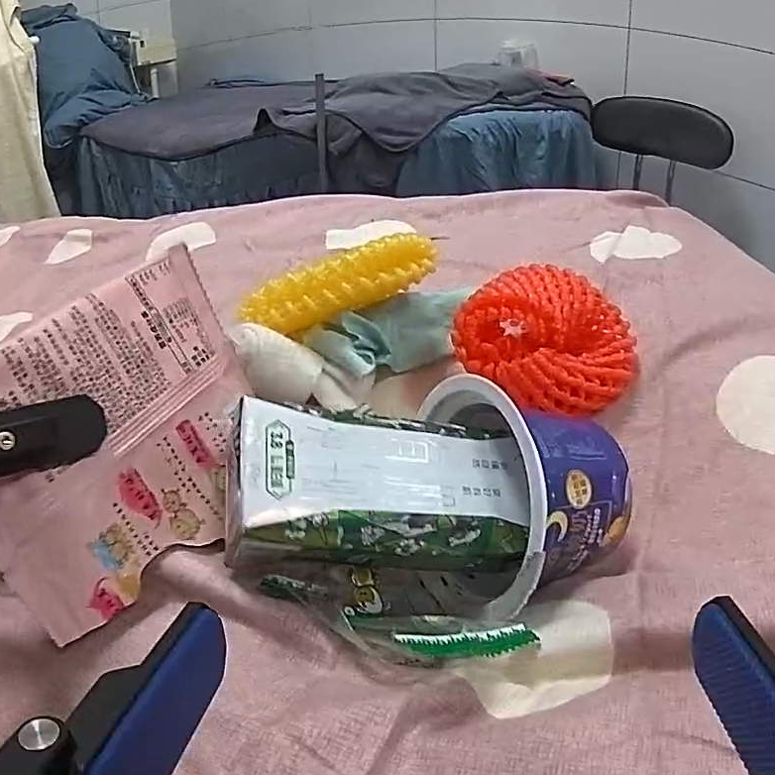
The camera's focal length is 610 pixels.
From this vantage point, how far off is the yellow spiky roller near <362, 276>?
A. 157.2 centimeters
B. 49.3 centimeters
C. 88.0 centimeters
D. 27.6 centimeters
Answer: D
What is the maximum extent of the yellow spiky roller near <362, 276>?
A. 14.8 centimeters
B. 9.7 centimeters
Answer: B
